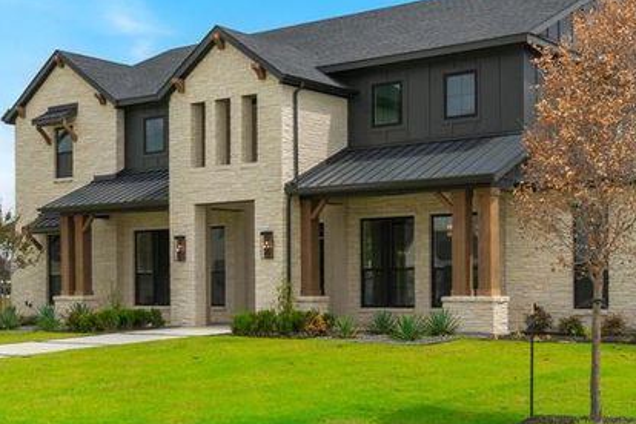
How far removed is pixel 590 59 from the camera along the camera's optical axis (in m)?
10.2

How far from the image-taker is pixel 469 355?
692 inches

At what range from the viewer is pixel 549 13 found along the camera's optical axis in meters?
23.4

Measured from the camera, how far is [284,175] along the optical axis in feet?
81.4

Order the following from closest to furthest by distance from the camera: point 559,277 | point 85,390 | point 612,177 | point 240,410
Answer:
point 612,177
point 240,410
point 85,390
point 559,277

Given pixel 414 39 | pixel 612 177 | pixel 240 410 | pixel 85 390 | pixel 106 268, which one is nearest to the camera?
pixel 612 177

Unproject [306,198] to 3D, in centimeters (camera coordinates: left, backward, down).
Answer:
(28, -2475, -36)

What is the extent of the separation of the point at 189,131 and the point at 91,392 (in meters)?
13.8

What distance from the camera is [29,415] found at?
12.3m

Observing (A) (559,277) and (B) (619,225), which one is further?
(A) (559,277)

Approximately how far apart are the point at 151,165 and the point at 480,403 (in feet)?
68.8

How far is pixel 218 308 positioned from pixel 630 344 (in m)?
13.3

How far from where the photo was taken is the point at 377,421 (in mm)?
10958

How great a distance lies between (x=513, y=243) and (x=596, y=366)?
1196 centimetres

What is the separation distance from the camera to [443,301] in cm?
2182

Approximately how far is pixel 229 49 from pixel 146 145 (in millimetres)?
6695

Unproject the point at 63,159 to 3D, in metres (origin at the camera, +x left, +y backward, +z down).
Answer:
(8.92, -33.83, -1.91)

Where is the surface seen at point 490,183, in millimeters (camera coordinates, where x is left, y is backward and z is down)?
(-3944, -20453, -650)

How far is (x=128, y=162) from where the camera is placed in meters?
32.1

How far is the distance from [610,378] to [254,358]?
7.19m

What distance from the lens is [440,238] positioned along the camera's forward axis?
23.6 metres

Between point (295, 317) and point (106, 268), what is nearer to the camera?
point (295, 317)

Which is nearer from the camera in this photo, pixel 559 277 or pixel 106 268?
pixel 559 277
